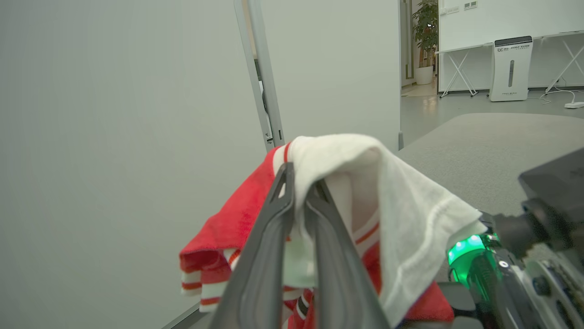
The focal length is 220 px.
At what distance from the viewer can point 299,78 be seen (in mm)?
808

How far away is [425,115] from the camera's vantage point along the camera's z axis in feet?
8.871

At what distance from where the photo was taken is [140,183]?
528mm

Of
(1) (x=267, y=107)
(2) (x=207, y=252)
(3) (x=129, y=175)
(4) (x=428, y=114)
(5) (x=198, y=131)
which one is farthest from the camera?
(4) (x=428, y=114)

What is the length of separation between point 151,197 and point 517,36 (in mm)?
4074

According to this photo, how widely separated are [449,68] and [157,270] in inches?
163.45

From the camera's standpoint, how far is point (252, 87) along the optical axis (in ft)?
2.274

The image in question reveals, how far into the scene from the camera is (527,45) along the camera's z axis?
2.331 m

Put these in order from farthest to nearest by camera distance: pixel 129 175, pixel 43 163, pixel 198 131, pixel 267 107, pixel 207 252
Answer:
1. pixel 267 107
2. pixel 198 131
3. pixel 129 175
4. pixel 43 163
5. pixel 207 252

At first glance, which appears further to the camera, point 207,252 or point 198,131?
point 198,131

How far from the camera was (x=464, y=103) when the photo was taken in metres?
2.857

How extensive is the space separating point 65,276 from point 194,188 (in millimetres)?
323

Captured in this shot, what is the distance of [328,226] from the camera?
0.071 m

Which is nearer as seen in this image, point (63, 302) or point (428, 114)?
point (63, 302)

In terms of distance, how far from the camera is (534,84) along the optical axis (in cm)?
270.3

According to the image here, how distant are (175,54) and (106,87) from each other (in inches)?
6.67

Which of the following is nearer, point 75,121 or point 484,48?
point 75,121

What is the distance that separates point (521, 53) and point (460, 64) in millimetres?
790

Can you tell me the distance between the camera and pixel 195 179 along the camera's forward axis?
24.20 inches

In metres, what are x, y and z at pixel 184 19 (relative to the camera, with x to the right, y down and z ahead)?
(-0.265, -0.340, 0.538)

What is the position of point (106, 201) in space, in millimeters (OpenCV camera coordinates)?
(-415, 98, 487)

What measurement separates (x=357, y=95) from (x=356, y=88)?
0.105 feet

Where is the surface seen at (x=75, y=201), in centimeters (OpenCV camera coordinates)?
(-45.6, 9.2, 44.9)
